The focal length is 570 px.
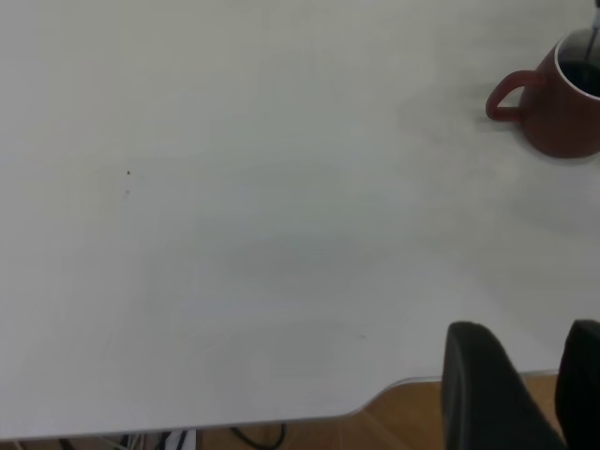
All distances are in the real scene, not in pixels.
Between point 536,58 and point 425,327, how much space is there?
319 mm

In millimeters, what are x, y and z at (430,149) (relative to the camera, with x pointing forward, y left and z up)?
(555, -120, 80)

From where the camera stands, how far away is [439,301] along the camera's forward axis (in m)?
0.489

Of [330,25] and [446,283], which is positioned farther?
[330,25]

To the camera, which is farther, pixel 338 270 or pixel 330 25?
pixel 330 25

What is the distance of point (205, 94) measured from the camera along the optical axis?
0.587 m

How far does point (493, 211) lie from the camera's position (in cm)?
52.5

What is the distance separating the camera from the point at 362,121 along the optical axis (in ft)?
1.870

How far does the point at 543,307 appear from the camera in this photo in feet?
1.594

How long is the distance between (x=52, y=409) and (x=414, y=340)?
0.294 m

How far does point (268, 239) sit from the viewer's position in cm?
51.6

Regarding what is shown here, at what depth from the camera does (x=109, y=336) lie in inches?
18.91

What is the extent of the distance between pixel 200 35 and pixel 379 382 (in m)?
0.406

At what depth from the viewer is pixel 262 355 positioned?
0.471 m

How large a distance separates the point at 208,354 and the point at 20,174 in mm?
257

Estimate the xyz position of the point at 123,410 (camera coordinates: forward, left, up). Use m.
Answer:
(0.455, 0.144, -0.140)

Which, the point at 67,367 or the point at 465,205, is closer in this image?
the point at 67,367

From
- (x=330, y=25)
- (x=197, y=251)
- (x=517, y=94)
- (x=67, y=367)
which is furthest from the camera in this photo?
(x=330, y=25)

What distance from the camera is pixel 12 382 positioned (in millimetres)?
465

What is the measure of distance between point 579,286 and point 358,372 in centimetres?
20.4

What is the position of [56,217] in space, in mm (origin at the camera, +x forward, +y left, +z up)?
(528, 227, 13)

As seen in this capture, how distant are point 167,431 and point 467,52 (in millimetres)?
467

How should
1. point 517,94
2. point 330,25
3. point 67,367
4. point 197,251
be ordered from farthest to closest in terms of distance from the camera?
point 330,25
point 517,94
point 197,251
point 67,367
